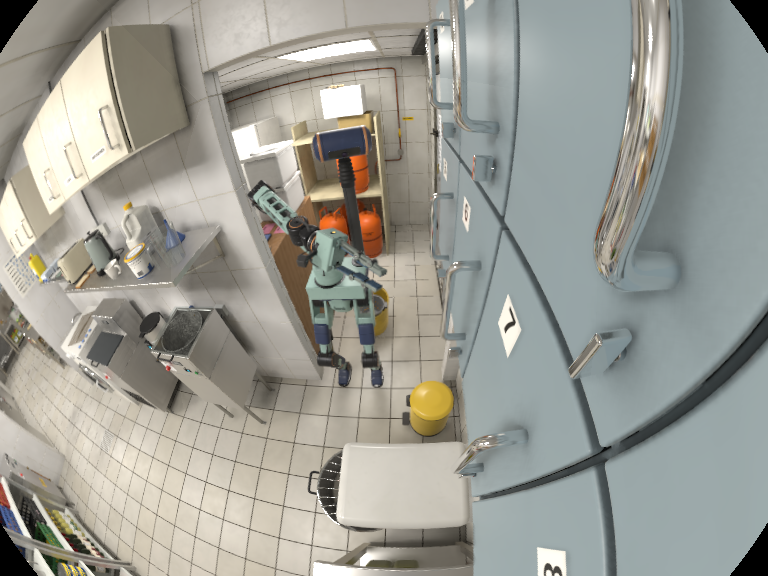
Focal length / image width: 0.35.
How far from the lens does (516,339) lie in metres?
0.20

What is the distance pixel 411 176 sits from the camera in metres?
3.02

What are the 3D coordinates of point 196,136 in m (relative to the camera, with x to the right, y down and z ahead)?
(-0.716, -0.578, 0.747)

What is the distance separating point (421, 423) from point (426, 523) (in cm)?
77.7

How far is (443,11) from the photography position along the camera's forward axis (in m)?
0.27

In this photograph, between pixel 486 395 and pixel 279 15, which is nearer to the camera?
pixel 486 395

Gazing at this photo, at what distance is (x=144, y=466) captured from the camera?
1276 millimetres

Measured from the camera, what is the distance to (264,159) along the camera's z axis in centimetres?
130.0

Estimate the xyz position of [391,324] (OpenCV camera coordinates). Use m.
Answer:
(0.064, 0.311, 2.298)

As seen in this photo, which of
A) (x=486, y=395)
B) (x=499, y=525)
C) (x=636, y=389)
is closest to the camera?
(x=636, y=389)

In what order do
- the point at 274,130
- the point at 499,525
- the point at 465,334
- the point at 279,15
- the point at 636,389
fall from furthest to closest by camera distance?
the point at 274,130 > the point at 279,15 > the point at 465,334 > the point at 499,525 > the point at 636,389

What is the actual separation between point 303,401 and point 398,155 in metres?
2.67

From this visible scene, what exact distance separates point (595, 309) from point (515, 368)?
114mm

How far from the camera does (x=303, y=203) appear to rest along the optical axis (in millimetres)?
1732

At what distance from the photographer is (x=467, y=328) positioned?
0.39 metres

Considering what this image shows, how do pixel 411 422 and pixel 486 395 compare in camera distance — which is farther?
pixel 411 422

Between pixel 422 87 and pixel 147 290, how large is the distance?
3.07 m

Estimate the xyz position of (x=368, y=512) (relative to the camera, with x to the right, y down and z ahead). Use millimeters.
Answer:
(-51, 742, 681)

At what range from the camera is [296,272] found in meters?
1.60

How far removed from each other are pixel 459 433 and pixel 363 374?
2.705 ft

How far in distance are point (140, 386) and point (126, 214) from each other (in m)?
1.44

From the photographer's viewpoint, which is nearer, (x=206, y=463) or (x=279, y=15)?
(x=279, y=15)

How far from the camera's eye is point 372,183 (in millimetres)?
2747
